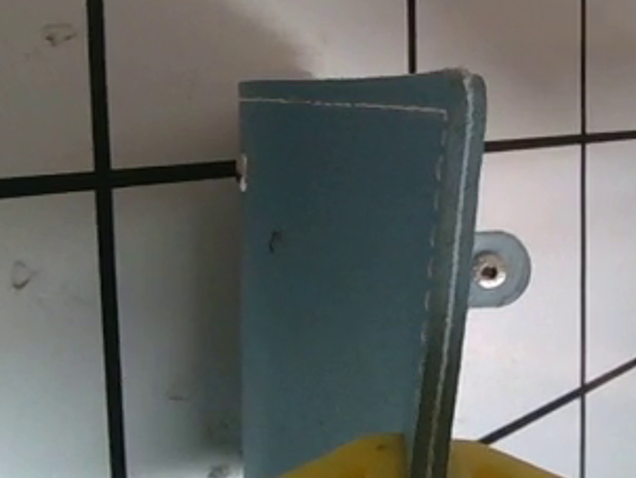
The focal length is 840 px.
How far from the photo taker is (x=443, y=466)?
3.01 inches

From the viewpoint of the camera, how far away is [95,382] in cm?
18.4

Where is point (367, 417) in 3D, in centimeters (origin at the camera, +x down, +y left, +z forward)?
(2.5, -0.7, 11.8)

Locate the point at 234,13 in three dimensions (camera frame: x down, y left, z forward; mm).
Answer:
(-54, 20, 198)

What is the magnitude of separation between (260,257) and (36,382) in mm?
54

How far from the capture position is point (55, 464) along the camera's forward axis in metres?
0.180

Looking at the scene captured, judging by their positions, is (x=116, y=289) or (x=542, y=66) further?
(x=542, y=66)

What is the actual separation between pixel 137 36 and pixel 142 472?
9.6 centimetres

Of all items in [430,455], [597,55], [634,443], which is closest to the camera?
[430,455]

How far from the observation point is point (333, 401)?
5.16 inches

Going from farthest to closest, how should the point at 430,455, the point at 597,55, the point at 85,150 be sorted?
the point at 597,55 → the point at 85,150 → the point at 430,455

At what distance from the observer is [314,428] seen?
0.141 m

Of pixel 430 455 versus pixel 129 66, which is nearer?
pixel 430 455

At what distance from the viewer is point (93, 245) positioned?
18.0 centimetres

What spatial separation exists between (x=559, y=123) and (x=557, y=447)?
0.124 meters

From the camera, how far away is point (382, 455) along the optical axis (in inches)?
3.40

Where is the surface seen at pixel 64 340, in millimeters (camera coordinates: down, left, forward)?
(20, 52, 178)

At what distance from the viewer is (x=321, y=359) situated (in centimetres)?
13.5

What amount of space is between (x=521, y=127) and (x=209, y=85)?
0.427 ft

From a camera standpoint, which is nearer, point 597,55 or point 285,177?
point 285,177

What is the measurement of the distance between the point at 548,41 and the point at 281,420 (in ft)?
0.628

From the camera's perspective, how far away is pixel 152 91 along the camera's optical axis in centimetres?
18.6

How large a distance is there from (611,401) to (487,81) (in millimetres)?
159
